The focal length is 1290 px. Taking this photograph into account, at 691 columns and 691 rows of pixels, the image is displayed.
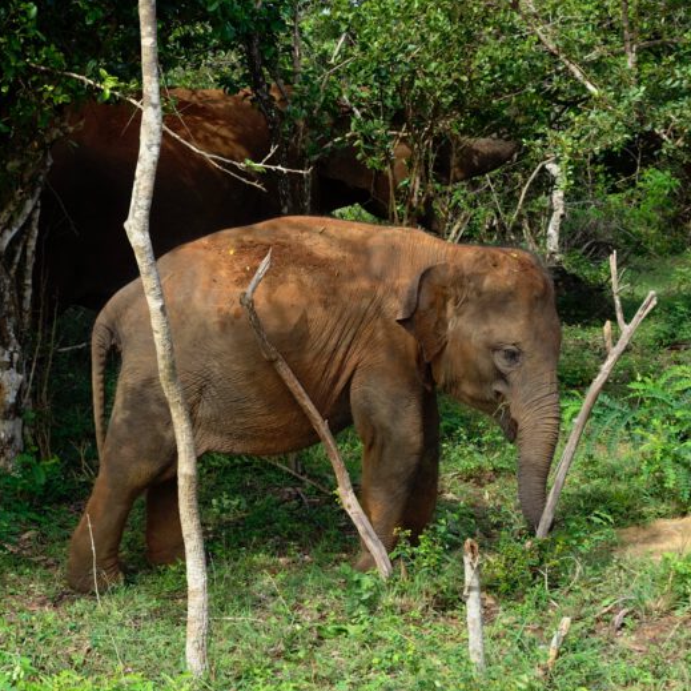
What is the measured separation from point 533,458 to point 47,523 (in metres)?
3.17

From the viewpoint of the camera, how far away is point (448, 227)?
10.9 meters

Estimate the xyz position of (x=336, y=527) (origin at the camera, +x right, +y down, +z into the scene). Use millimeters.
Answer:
(-57, 1113, 7843)

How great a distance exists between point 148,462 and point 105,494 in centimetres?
30

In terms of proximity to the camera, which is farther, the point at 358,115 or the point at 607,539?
the point at 358,115

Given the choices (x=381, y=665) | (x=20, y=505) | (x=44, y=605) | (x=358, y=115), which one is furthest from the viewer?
(x=358, y=115)

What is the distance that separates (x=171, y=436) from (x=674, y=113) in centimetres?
449

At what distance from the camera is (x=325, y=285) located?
695cm

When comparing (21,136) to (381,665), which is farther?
(21,136)

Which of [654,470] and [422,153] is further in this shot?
[422,153]

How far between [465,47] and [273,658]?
18.1 ft

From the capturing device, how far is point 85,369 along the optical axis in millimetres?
11035

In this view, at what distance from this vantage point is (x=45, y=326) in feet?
33.3

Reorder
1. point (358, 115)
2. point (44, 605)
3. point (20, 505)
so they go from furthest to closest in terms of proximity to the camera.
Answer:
1. point (358, 115)
2. point (20, 505)
3. point (44, 605)

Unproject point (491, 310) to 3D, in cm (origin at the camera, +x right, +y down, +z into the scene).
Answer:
(77, -18, 676)

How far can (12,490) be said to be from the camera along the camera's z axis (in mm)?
8163

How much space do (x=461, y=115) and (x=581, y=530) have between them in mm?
4428

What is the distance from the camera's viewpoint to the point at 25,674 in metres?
5.46

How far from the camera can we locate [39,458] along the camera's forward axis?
8922 millimetres

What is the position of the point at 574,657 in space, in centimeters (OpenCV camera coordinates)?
(101, 138, 569)

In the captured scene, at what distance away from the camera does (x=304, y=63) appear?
1026 cm

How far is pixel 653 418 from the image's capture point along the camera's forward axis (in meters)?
8.04

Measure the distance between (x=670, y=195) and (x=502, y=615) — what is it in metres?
13.1
